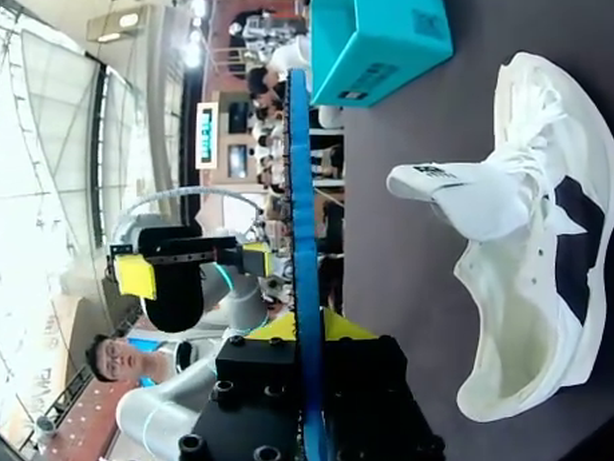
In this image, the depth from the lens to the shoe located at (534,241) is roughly 12.1 cm.
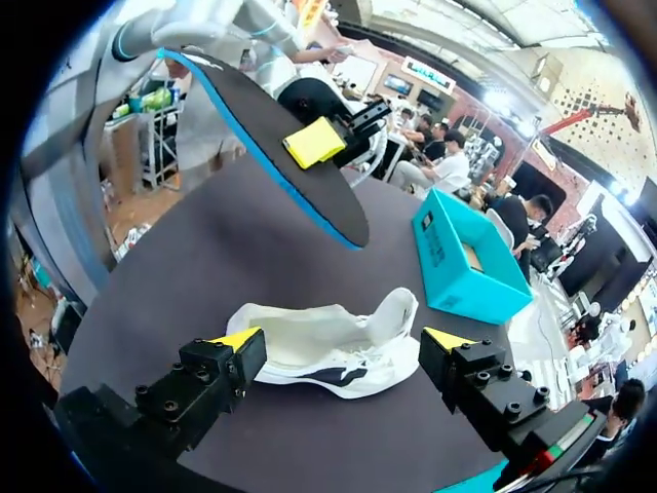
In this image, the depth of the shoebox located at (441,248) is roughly 47.9 cm.
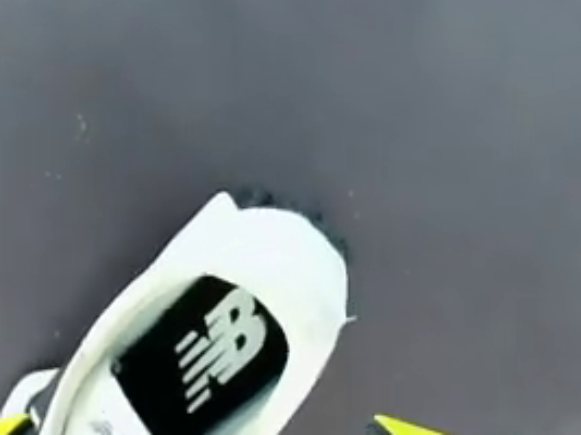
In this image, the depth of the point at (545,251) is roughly 25.8 cm.
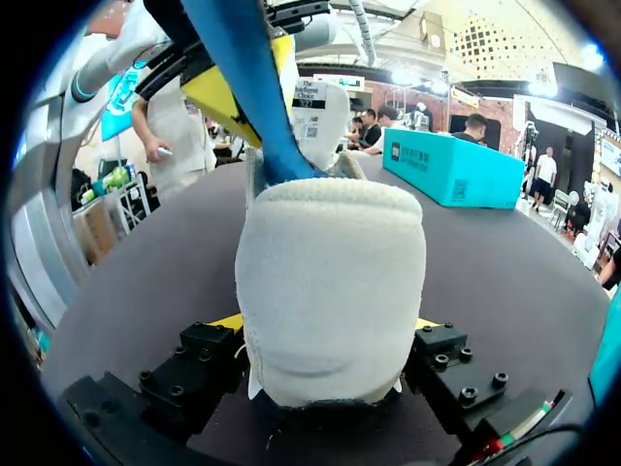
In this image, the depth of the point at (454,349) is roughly 6.1 cm.
